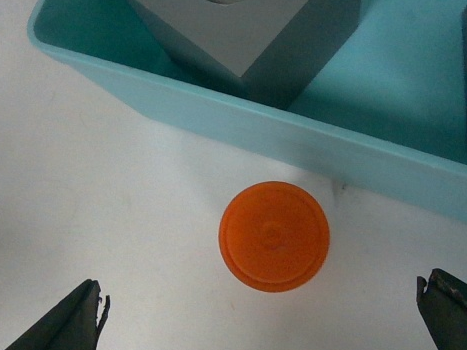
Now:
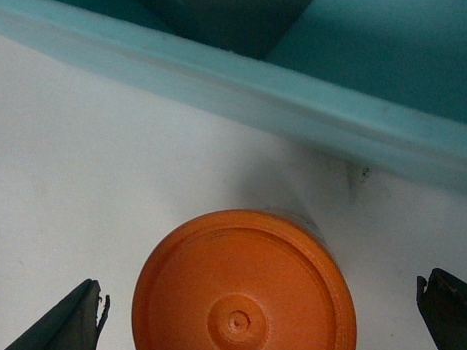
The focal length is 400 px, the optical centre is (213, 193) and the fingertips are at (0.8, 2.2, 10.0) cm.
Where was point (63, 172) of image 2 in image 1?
[143, 189]
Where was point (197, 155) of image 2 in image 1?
[234, 177]
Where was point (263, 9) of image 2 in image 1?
[281, 89]
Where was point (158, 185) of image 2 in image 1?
[208, 197]
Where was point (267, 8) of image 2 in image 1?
[283, 89]
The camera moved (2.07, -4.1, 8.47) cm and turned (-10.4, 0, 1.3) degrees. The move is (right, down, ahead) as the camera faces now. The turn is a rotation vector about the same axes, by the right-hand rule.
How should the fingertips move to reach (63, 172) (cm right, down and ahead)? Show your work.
Same point in image 1: (143, 189)
Lens distortion: small
With the camera's turn undone = (143, 189) rotated by (10.4, 0, -1.3) degrees = (141, 117)
Shift in x = 141 - 63 = 78 px
Pixels from centre = 141 - 213 = -72 px
Depth = (focal length * move right - pixels from centre * move ahead) / shift = (400 * 2.07 - (-72) * 8.47) / 78 = (828 - (-609.84)) / 78 = 1437.84 / 78 = 18.4 cm
Right of the camera = (x - centre x) * depth / focal length = (63 - 213) * 18.4 / 400 = -6.9 cm
Down from the camera = (y - centre y) * depth / focal length = (172 - 193) * 18.4 / 400 = -1.0 cm
Offset = (right, down, depth) - fingertips = (-6.9, -1.0, 18.4) - (0.8, 2.2, 10.0) = (-7.7, -3.2, 8.4) cm
Would the fingertips close on that exact spot? no
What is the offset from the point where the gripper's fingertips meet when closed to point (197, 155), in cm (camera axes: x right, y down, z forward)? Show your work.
Same point in image 1: (234, 177)
Lens distortion: small
With the camera's turn undone = (234, 177) rotated by (10.4, 0, -1.3) degrees = (233, 102)
Shift in y = 102 - 155 = -53 px
Pixels from centre = 102 - 193 = -91 px
Depth = (focal length * move down - pixels from centre * move ahead) / shift = (400 * (-4.1) - (-91) * 8.47) / (-53) = (-1640 - (-770.77)) / (-53) = -869.23 / (-53) = 16.4 cm
Right of the camera = (x - centre x) * depth / focal length = (197 - 213) * 16.4 / 400 = -0.7 cm
Down from the camera = (y - centre y) * depth / focal length = (155 - 193) * 16.4 / 400 = -1.6 cm
Offset = (right, down, depth) - fingertips = (-0.7, -1.6, 16.4) - (0.8, 2.2, 10.0) = (-1.5, -3.8, 6.4) cm
Would the fingertips close on that exact spot? no
